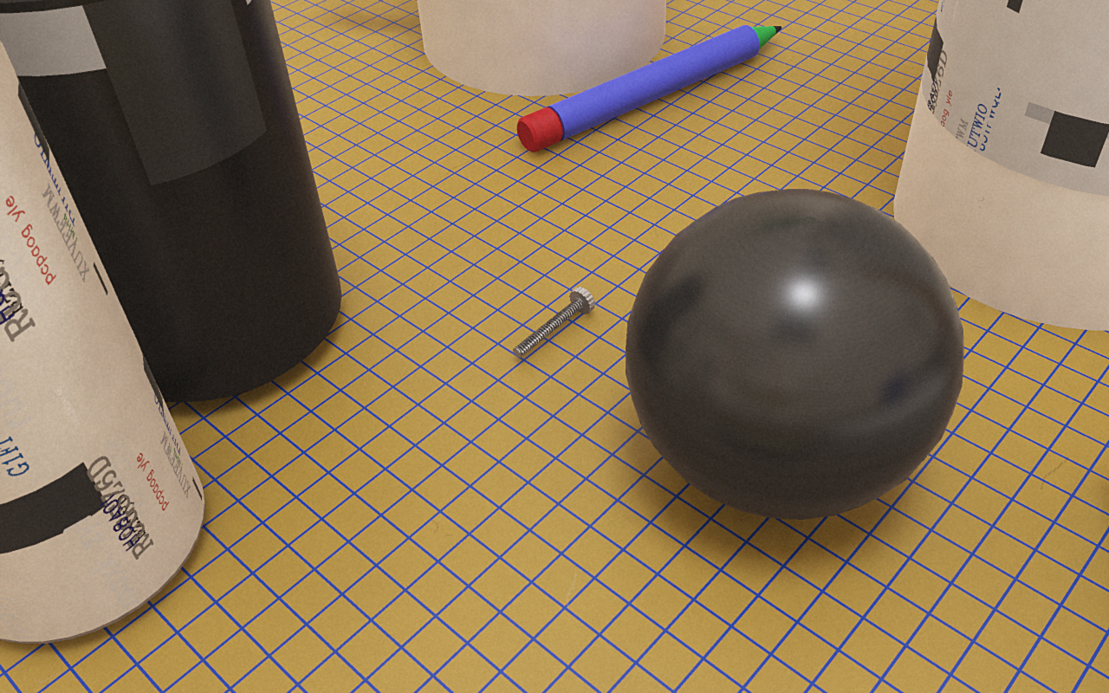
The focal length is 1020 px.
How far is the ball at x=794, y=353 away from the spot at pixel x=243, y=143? Around 11.9 cm
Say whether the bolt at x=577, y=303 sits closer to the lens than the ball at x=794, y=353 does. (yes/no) No
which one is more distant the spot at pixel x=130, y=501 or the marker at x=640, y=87 The marker at x=640, y=87
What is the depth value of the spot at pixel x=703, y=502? Around 22.4 cm
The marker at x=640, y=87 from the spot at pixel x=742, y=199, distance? Around 14.6 cm
